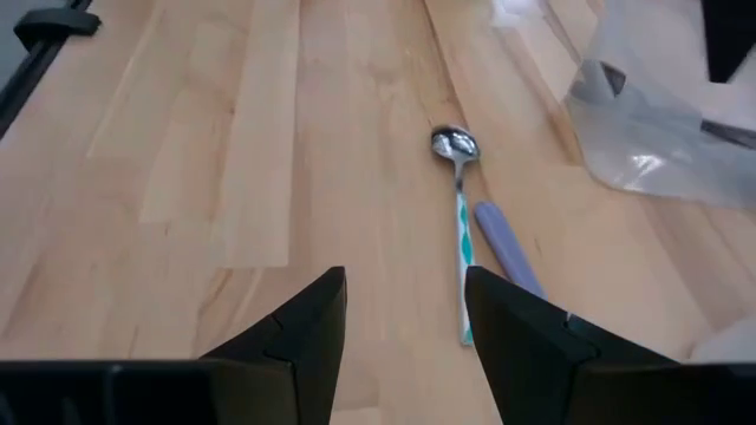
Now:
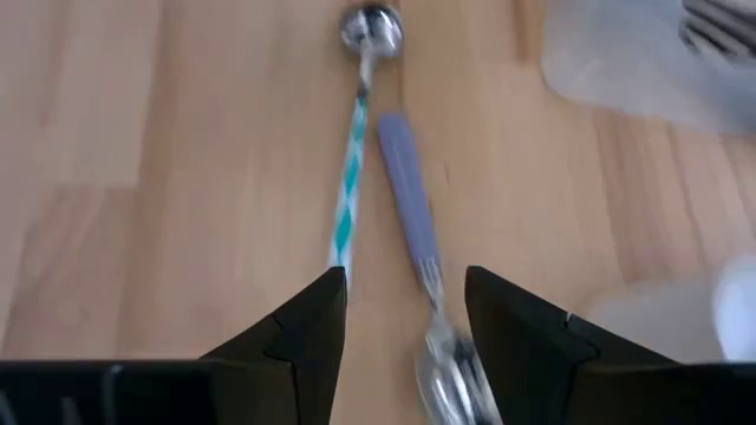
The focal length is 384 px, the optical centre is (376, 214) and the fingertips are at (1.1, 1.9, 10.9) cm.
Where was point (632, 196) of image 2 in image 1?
[693, 260]
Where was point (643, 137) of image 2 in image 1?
[684, 215]
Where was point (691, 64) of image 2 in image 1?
[711, 155]
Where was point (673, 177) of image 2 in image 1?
[722, 244]
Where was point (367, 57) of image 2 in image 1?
[458, 162]
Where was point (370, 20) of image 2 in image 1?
[450, 140]
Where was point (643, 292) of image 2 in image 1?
[730, 336]
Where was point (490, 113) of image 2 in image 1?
[559, 201]
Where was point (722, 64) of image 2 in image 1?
[738, 152]
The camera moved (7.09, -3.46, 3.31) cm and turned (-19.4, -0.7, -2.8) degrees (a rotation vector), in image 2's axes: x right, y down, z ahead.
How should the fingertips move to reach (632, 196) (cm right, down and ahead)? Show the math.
Match in image 1: (693, 260)
Lens distortion: small
With the camera's turn undone = (693, 260) rotated by (19.4, 0.7, 2.8) degrees = (705, 144)
Parallax in x = 705 - 632 = 73 px
Pixels from centre = 705 - 376 = 329 px
Depth = (focal length * move right - pixels from centre * move ahead) / parallax = (384 * 7.09 - 329 * 3.31) / 73 = (2722.56 - 1088.99) / 73 = 1633.57 / 73 = 22.4 cm
Right of the camera = (x - centre x) * depth / focal length = (632 - 376) * 22.4 / 384 = 14.9 cm
Down from the camera = (y - centre y) * depth / focal length = (196 - 214) * 22.4 / 384 = -1.1 cm
Offset = (right, down, depth) - fingertips = (14.9, -1.1, 22.4) - (1.1, 1.9, 10.9) = (13.8, -3.0, 11.5) cm
Is that point where the fingertips would close? no
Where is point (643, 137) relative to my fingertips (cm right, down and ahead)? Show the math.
Match in image 1: (684, 215)
Lens distortion: small
With the camera's turn undone = (684, 215) rotated by (19.4, 0.7, 2.8) degrees = (711, 96)
Parallax in x = 711 - 643 = 68 px
Pixels from centre = 711 - 376 = 335 px
Depth = (focal length * move right - pixels from centre * move ahead) / parallax = (384 * 7.09 - 335 * 3.31) / 68 = (2722.56 - 1108.85) / 68 = 1613.71 / 68 = 23.7 cm
Right of the camera = (x - centre x) * depth / focal length = (643 - 376) * 23.7 / 384 = 16.5 cm
Down from the camera = (y - centre y) * depth / focal length = (137 - 214) * 23.7 / 384 = -4.8 cm
Offset = (right, down, depth) - fingertips = (16.5, -4.8, 23.7) - (1.1, 1.9, 10.9) = (15.4, -6.7, 12.8) cm
Is that point where the fingertips would close? no
